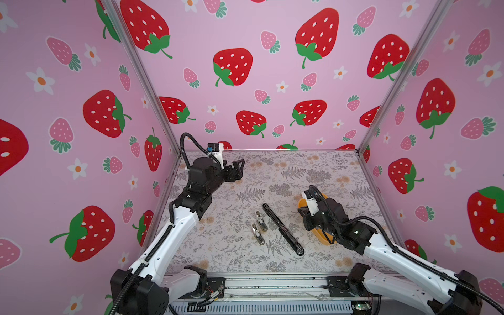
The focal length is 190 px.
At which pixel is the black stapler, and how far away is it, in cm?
(285, 234), 87.3 cm
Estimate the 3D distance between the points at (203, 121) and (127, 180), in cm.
49.6
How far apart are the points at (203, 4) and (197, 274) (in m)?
0.968
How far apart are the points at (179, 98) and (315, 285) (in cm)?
107.4
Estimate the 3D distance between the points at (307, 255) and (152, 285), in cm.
63.7
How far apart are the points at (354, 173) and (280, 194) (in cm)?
46.8
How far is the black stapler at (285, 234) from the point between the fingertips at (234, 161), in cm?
40.9
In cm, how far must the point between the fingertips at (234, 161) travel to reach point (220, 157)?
10.6
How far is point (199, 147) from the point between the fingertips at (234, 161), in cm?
17.7
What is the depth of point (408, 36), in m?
0.791
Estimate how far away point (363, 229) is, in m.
0.554
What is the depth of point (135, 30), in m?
0.763
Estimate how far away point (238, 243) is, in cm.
87.3
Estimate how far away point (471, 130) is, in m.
0.610
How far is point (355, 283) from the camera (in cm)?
65.8
